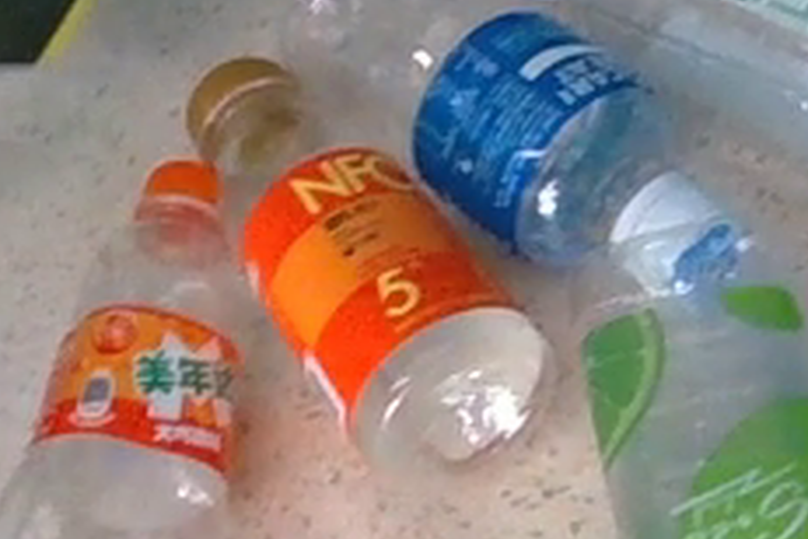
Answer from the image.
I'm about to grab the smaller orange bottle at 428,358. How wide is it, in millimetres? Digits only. 53
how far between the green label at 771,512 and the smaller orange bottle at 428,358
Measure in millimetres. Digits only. 90
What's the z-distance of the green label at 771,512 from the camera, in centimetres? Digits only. 29.7
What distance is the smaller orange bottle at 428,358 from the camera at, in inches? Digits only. 13.4
